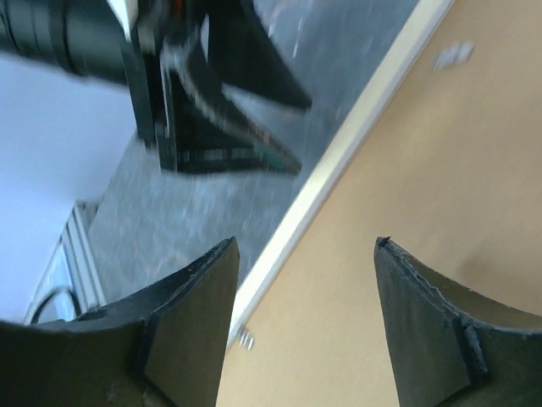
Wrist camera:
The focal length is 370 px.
Q1. What's the straight-line gap from fingertip to the brown backing board @ (507, 174)?
A1. roughly 10.7 cm

